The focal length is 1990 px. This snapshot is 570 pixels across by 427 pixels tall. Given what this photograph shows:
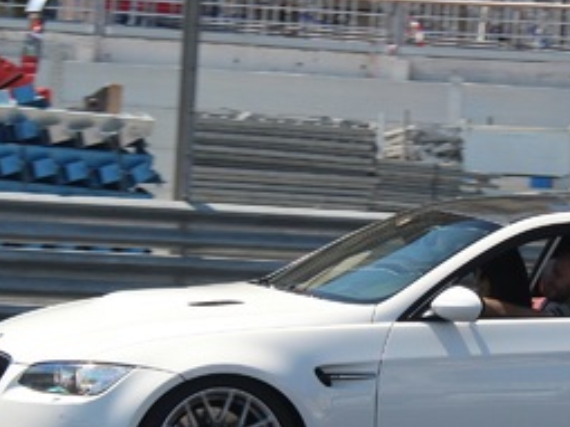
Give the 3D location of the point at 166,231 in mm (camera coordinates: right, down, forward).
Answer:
(-729, 110, 12378)

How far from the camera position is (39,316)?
7.96 metres

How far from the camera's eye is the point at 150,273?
12.3 meters

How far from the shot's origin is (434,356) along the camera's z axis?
741 centimetres

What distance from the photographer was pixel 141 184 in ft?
43.4

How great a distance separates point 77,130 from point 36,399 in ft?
21.2

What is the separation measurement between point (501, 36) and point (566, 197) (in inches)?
276

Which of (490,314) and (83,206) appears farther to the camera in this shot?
(83,206)

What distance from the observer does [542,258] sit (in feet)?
25.8

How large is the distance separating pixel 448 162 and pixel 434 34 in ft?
8.19

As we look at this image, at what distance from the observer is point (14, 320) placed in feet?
26.3

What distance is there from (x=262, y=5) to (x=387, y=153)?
2.18 m

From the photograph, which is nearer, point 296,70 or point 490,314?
point 490,314

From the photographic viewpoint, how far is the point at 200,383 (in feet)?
23.9

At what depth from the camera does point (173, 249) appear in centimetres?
1239

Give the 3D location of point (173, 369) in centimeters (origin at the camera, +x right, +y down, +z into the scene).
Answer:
(-40, 57, 726)

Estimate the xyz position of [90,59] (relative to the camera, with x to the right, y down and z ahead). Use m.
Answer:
(-1.36, -1.08, 14.11)

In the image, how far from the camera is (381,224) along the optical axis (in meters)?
8.59

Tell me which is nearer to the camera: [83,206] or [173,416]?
[173,416]

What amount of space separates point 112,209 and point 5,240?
0.67 meters

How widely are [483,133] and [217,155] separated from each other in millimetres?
1748
